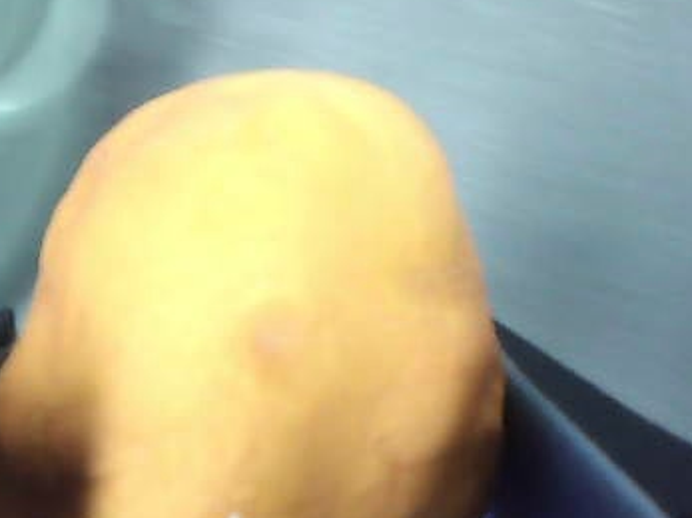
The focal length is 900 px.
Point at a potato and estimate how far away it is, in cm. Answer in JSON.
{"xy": [254, 363], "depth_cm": 8.1}
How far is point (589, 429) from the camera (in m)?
0.095
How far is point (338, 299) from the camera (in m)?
0.086
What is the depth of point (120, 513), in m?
0.082
